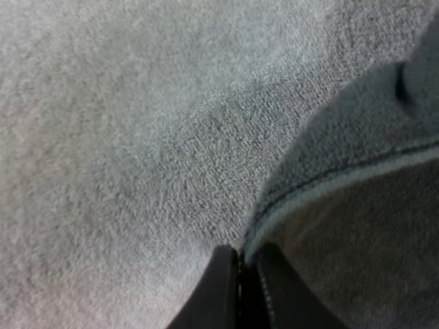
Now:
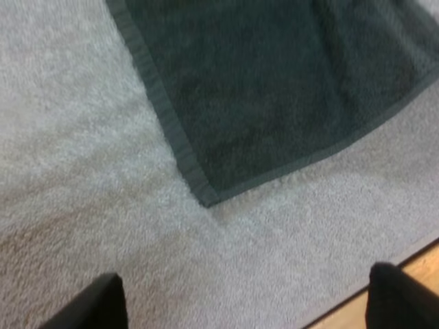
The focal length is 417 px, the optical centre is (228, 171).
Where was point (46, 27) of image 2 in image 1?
[171, 291]
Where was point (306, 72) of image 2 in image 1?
out of view
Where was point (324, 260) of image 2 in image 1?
out of view
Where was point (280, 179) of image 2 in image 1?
out of view
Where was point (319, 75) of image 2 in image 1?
out of view
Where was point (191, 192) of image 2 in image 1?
out of view
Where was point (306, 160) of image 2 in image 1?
out of view
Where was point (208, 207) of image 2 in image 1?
out of view
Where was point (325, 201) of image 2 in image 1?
out of view
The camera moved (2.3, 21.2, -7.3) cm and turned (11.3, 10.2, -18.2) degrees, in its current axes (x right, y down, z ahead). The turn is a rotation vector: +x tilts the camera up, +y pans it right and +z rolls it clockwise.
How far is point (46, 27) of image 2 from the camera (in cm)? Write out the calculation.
In image 1: (171, 291)
Lens distortion: small
With the camera's turn undone = (171, 291) rotated by (-11.3, -10.2, 18.2) degrees = (32, 354)
Shift in y = 354 − 27 = 327 px
Pixels from centre = 354 − 171 = 183 px
Depth = (focal length × move down − pixels from centre × move ahead) / shift = (417 × 21.2 − 183 × (-7.3)) / 327 = (8840.4 − (-1335.9)) / 327 = 10176.3 / 327 = 31.1 cm
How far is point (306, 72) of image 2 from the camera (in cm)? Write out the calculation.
In image 1: out of view, so can't triangulate
Depth ≈ 34.3 cm
